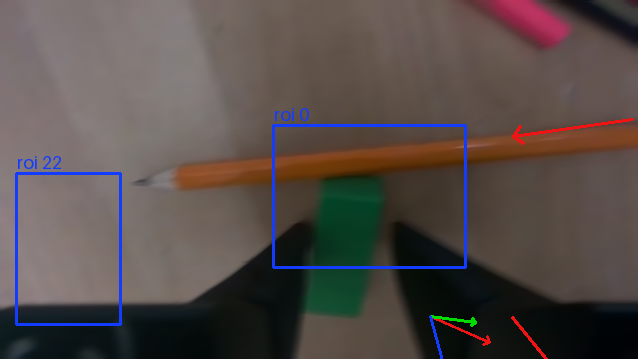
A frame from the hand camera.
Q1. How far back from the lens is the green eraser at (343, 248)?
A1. 9.2 cm

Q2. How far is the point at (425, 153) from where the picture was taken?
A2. 9.3 cm

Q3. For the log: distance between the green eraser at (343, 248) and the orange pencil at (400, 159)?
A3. 3.1 cm

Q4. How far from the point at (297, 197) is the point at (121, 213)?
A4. 5.5 cm

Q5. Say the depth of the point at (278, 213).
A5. 10.0 cm

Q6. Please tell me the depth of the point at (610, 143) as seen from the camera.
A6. 9.2 cm

